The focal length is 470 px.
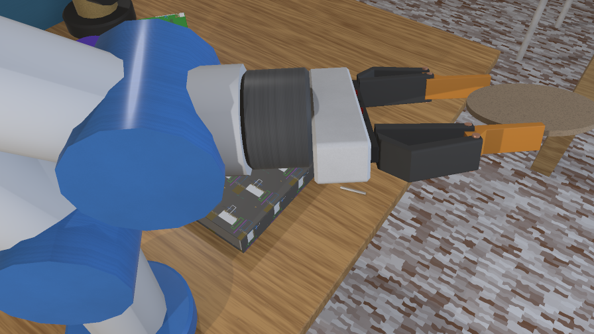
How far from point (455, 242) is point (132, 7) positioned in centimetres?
117.5

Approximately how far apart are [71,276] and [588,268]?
5.171 ft

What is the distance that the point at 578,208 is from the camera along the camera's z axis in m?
1.62

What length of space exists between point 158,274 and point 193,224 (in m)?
0.10

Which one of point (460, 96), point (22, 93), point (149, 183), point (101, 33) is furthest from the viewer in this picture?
point (101, 33)

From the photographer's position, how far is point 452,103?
2.617ft

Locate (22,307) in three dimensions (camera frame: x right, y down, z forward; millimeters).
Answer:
(-213, 109, 364)

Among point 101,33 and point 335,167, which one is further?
point 101,33

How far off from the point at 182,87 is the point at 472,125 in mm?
186

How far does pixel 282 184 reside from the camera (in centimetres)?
64.4

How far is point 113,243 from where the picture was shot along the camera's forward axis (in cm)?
35.6

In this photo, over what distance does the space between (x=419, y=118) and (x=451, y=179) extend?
1.00 m

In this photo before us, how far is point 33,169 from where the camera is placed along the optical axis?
328 mm

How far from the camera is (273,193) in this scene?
0.64 m

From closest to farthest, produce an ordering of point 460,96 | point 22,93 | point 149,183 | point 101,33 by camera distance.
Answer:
1. point 22,93
2. point 149,183
3. point 460,96
4. point 101,33

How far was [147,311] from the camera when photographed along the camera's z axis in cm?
47.1

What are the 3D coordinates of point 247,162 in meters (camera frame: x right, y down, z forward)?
(-0.035, -0.003, 0.328)

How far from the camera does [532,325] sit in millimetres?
1349

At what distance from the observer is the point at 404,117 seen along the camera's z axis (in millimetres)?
775

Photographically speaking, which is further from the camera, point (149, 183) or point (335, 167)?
point (149, 183)

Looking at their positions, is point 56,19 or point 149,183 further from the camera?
point 56,19

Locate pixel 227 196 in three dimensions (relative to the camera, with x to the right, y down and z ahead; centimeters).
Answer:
(-9.3, 4.0, 63.1)

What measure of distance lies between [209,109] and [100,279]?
155 millimetres
